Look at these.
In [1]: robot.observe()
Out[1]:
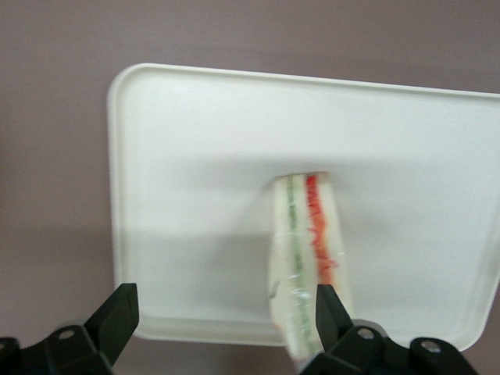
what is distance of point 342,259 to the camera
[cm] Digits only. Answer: 23.3
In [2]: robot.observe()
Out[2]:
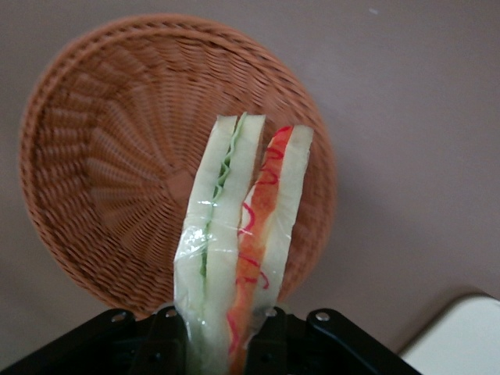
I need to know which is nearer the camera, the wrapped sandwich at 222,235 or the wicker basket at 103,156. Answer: wrapped sandwich
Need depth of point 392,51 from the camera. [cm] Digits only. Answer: 27.2
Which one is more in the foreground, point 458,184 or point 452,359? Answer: point 458,184
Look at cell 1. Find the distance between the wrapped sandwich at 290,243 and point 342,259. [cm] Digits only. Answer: 4.1
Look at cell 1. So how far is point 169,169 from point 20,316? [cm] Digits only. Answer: 22.9
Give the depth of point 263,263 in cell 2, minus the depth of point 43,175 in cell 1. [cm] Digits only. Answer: -16.7
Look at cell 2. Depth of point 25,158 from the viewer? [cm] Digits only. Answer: 28.1
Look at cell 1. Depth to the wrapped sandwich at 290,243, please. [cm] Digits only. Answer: 24.0
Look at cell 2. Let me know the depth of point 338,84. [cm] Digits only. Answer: 28.5
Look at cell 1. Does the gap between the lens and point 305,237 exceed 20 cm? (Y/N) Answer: Y.
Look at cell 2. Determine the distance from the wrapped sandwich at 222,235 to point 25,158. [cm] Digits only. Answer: 26.5
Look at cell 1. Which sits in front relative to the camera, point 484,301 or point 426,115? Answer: point 426,115
